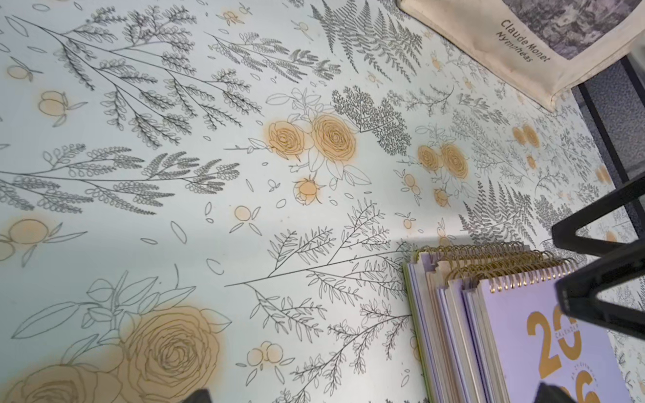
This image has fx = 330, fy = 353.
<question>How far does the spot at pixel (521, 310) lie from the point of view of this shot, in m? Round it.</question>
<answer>0.19 m</answer>
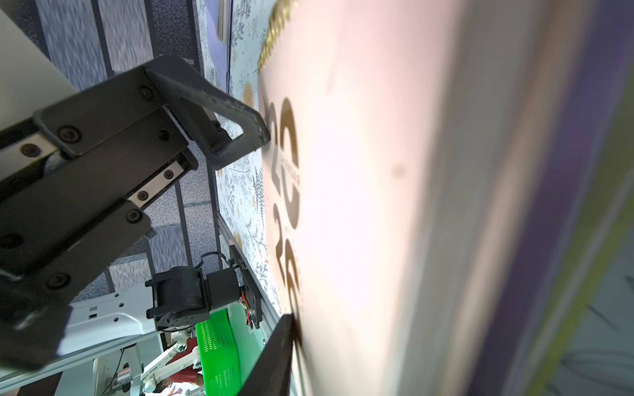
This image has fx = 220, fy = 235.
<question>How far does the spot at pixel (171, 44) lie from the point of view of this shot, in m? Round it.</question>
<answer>0.55 m</answer>
